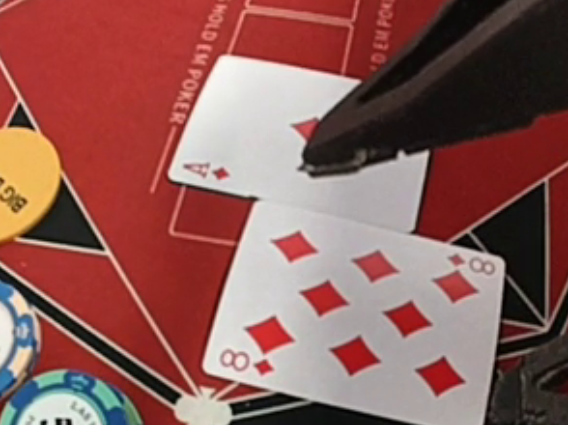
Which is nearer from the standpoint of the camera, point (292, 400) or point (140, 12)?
point (292, 400)

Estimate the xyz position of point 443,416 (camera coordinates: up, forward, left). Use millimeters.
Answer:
(-59, 178, -46)

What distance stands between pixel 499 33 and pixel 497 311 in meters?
0.126

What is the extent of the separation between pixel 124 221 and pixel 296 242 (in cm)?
5.7

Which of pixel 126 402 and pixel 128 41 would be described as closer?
pixel 126 402

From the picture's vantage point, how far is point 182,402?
0.180 metres

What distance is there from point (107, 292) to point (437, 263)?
0.345 feet

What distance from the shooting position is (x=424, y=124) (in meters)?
0.109

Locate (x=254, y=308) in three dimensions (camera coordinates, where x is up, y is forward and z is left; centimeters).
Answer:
(-2.9, 19.5, 0.9)

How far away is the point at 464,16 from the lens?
12.7 centimetres

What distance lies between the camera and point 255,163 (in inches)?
8.75

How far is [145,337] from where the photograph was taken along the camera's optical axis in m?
0.191

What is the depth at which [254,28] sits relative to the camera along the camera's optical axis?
10.20 inches

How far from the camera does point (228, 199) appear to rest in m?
0.216

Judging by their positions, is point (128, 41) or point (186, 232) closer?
point (186, 232)

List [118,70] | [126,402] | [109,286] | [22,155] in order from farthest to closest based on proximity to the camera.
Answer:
1. [118,70]
2. [22,155]
3. [109,286]
4. [126,402]

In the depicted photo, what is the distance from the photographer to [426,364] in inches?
7.31

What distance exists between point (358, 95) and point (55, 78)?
0.156 meters

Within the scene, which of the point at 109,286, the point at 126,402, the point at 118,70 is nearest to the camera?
the point at 126,402

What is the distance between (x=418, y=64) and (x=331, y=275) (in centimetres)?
8.8

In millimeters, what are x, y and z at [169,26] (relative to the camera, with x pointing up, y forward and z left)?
(78, 260, 47)

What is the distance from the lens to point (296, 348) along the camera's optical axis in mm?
188
